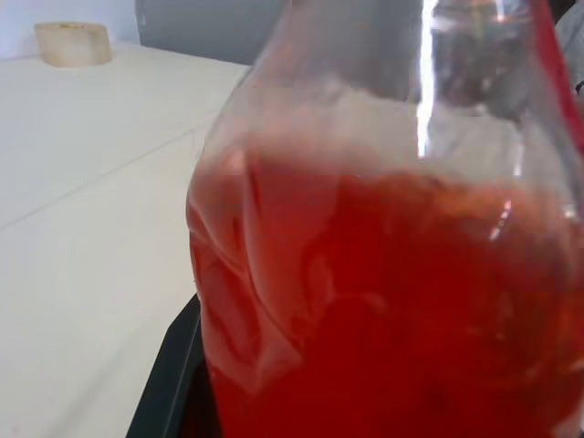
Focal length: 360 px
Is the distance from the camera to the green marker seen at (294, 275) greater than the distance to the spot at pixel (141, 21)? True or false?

not in the image

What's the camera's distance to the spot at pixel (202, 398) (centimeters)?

6

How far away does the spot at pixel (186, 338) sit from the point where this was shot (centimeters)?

7

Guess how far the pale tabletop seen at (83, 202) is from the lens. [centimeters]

29

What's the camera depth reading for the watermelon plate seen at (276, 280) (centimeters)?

no watermelon plate in view

